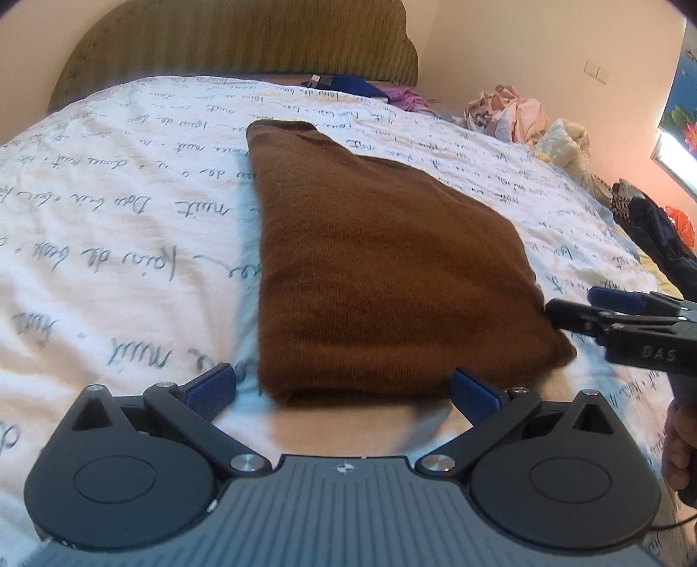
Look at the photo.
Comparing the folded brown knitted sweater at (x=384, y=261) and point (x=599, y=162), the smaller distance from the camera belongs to the folded brown knitted sweater at (x=384, y=261).
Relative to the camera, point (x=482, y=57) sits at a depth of 1599 mm.
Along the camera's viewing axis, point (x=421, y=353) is 149 mm out.
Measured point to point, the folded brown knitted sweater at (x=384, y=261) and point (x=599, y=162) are 2224 mm apart.
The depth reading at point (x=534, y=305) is 191 mm.
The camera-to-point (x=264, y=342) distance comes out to 128 mm.
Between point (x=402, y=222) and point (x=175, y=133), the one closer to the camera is point (x=402, y=222).
